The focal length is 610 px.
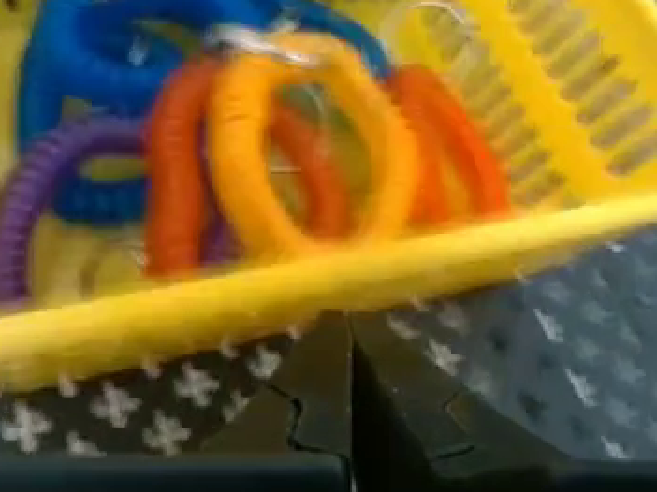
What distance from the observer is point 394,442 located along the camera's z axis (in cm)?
7.1

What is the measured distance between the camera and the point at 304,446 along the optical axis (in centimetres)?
6.1

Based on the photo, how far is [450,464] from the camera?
0.193 feet

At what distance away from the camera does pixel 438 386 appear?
7.6 cm

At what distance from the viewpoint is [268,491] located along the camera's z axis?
0.034 m

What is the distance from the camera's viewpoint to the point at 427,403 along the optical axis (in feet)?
0.235

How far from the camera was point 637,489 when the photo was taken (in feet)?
0.115

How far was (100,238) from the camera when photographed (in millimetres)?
141
